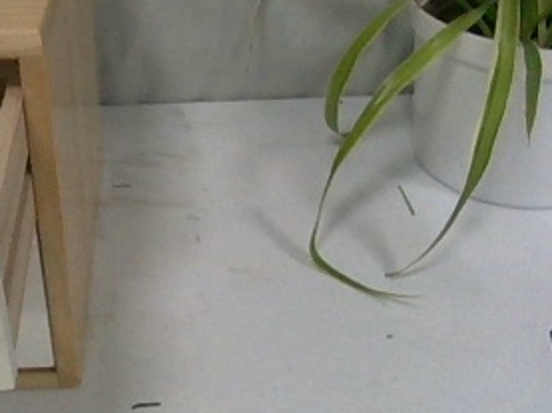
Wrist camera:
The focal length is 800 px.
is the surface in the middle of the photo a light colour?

yes, it's pale

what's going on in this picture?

a plant with long green leaves in a white pot sits on a pale surface, with part of a light wooden piece of furniture or box on the left.

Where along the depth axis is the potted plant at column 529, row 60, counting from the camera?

48.8cm.

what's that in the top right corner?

a potted plant

